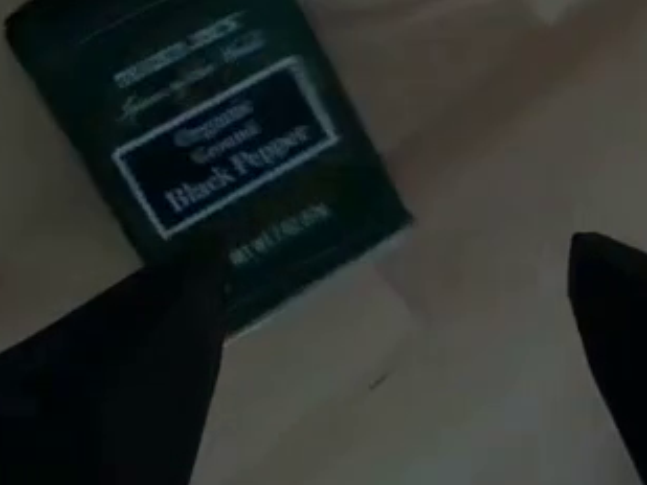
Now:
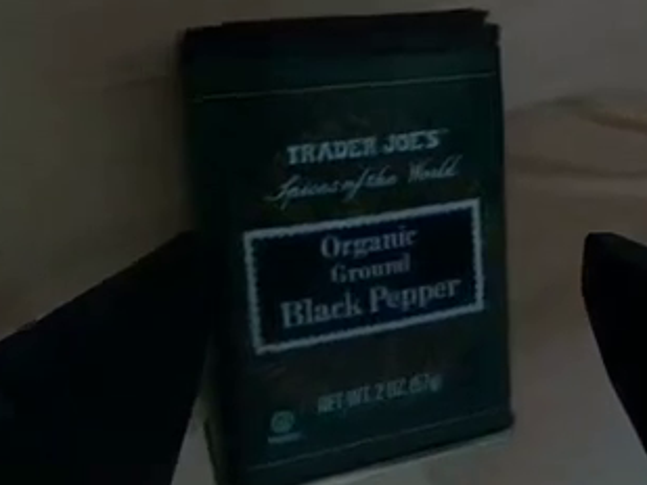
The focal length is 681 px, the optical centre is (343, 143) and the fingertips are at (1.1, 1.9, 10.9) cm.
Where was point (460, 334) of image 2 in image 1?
[327, 167]
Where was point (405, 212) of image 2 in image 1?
[233, 88]
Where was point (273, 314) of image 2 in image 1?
[162, 204]
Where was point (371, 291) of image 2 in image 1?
[233, 159]
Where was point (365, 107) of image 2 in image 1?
[162, 21]
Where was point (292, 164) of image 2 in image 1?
[123, 87]
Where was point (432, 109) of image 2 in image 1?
[219, 1]
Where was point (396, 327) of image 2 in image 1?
[268, 179]
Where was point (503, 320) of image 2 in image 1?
[365, 143]
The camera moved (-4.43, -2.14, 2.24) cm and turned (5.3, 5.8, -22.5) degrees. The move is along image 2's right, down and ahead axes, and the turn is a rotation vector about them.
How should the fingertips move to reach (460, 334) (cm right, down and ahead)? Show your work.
Same point in image 1: (327, 167)
Lens distortion: small
Corrected for the turn = (327, 167) rotated by (-5.3, -5.8, 22.5) degrees = (239, 208)
Disparity in x = 239 − 460 = -221 px
Pixels from centre = 239 − 343 = -104 px
Depth = (focal length × move right − pixels from centre × move ahead) / disparity = (681 × (-4.43) − (-104) × 2.24) / (-221) = (-3016.83 − (-232.96)) / (-221) = -2783.87 / (-221) = 12.6 cm
Right of the camera = (x − centre x) × depth / focal length = (460 − 343) × 12.6 / 681 = 2.2 cm
Down from the camera = (y − centre y) × depth / focal length = (334 − 143) × 12.6 / 681 = 3.5 cm
From the fingertips = (right, down, depth) − fingertips = (2.2, 3.5, 12.6) − (1.1, 1.9, 10.9) = (1.1, 1.6, 1.7) cm
Would closing now pinch that exact spot? no
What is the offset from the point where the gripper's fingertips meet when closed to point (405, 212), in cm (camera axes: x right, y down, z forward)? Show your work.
Same point in image 1: (233, 88)
Lens distortion: small
Corrected for the turn = (233, 88) rotated by (-5.3, -5.8, 22.5) degrees = (181, 97)
Disparity in x = 181 − 405 = -224 px
Pixels from centre = 181 − 343 = -162 px
Depth = (focal length × move right − pixels from centre × move ahead) / disparity = (681 × (-4.43) − (-162) × 2.24) / (-224) = (-3016.83 − (-362.88)) / (-224) = -2653.95 / (-224) = 11.8 cm
Right of the camera = (x − centre x) × depth / focal length = (405 − 343) × 11.8 / 681 = 1.1 cm
Down from the camera = (y − centre y) × depth / focal length = (212 − 143) × 11.8 / 681 = 1.2 cm
From the fingertips = (right, down, depth) − fingertips = (1.1, 1.2, 11.8) − (1.1, 1.9, 10.9) = (0.0, -0.7, 0.9) cm
Would closing now pinch that exact spot? maybe
